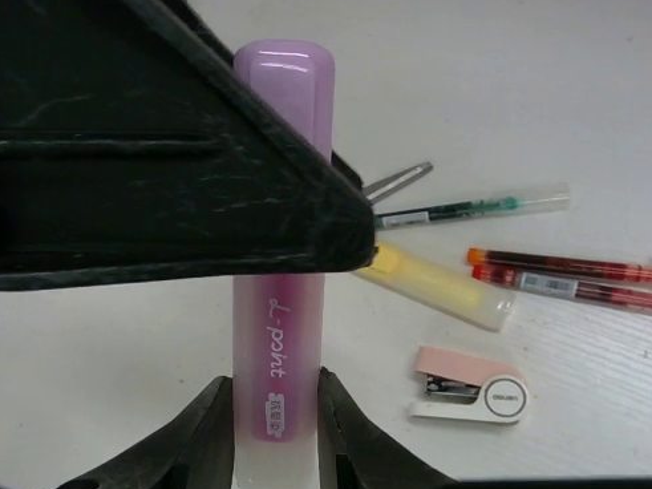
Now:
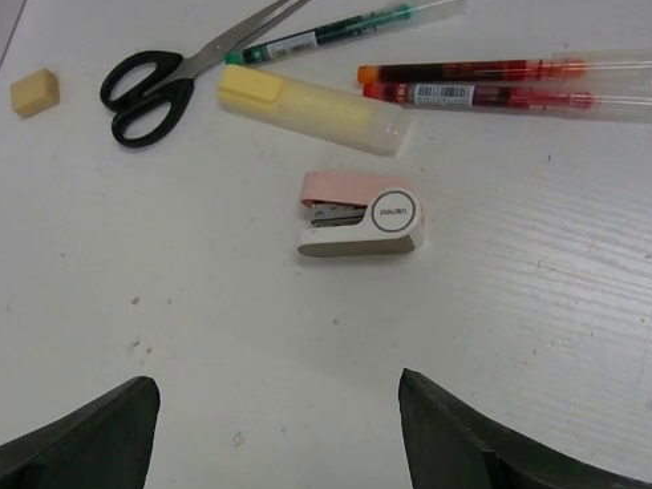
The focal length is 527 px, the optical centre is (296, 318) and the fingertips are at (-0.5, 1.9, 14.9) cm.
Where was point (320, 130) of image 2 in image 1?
[431, 301]
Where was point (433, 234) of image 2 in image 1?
[536, 409]
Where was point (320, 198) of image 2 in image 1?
[435, 373]
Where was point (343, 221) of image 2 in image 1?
[456, 397]
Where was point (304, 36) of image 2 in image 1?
[418, 214]
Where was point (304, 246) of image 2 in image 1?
[419, 415]
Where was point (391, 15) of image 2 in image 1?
[499, 205]
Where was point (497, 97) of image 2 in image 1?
[598, 295]
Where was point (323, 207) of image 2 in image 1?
[436, 379]
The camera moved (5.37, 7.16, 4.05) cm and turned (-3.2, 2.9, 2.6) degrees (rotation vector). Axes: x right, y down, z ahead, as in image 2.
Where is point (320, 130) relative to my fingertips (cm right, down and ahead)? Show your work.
Same point in image 1: (431, 301)
Lens distortion: small
Corrected for the turn = (431, 301) rotated by (3.2, -2.9, -2.6) degrees = (402, 266)
Shift in y = 266 − 130 = 136 px
Pixels from centre = 266 − 318 = -52 px
Depth = (focal length × move down − pixels from centre × move ahead) / shift = (527 × 7.16 − (-52) × 4.05) / 136 = (3773.32 − (-210.6)) / 136 = 3983.92 / 136 = 29.3 cm
Right of the camera = (x − centre x) × depth / focal length = (320 − 296) × 29.3 / 527 = 1.3 cm
Down from the camera = (y − centre y) × depth / focal length = (130 − 318) × 29.3 / 527 = -10.5 cm
From the fingertips = (right, down, depth) − fingertips = (1.3, -10.5, 29.3) − (-0.5, 1.9, 14.9) = (1.8, -12.4, 14.4) cm
If I closed now, would that point be between the fingertips? no
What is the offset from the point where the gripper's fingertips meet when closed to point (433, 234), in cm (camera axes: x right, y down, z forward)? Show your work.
Same point in image 1: (536, 409)
Lens distortion: small
Corrected for the turn = (536, 409) rotated by (3.2, -2.9, -2.6) degrees = (506, 367)
Shift in y = 367 − 234 = 133 px
Pixels from centre = 367 − 318 = 49 px
Depth = (focal length × move down − pixels from centre × move ahead) / shift = (527 × 7.16 − 49 × 4.05) / 133 = (3773.32 − 198.45) / 133 = 3574.87 / 133 = 26.9 cm
Right of the camera = (x − centre x) × depth / focal length = (433 − 296) × 26.9 / 527 = 7.0 cm
Down from the camera = (y − centre y) × depth / focal length = (234 − 318) × 26.9 / 527 = -4.3 cm
From the fingertips = (right, down, depth) − fingertips = (7.0, -4.3, 26.9) − (-0.5, 1.9, 14.9) = (7.5, -6.2, 12.0) cm
If I closed now, would that point be between the fingertips? no
